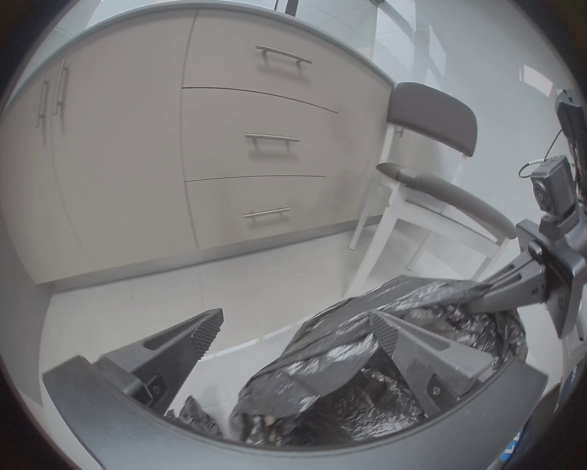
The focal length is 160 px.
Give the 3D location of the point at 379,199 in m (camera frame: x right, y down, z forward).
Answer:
(0.498, -0.213, 0.838)

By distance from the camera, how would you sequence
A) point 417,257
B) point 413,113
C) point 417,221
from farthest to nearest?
point 417,257 → point 413,113 → point 417,221

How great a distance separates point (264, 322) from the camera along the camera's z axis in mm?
420

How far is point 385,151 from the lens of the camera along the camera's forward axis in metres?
0.515

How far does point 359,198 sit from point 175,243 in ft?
2.579

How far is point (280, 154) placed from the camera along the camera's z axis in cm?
42.9

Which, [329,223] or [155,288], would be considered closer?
[155,288]

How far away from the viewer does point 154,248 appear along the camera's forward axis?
1.229 feet

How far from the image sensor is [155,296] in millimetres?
398

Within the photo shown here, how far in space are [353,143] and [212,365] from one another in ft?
2.708

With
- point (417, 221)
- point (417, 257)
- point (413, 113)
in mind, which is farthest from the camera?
point (417, 257)

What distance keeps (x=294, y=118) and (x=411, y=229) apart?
1.078 meters

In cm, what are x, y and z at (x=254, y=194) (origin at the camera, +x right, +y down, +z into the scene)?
(-11.6, -12.3, 46.1)

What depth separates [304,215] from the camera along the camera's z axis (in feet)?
2.012

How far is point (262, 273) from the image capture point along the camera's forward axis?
1.883ft

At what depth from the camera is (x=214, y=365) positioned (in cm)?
29.4

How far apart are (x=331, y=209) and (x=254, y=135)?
447 mm

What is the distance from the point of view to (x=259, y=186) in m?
0.455

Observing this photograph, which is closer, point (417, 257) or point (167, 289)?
point (167, 289)

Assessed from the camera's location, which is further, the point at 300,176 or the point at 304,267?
the point at 304,267

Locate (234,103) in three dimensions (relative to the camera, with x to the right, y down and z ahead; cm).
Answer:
(-13.8, -31.0, 29.1)

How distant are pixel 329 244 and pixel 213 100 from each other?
72.7cm

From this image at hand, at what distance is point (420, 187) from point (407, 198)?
0.156 feet
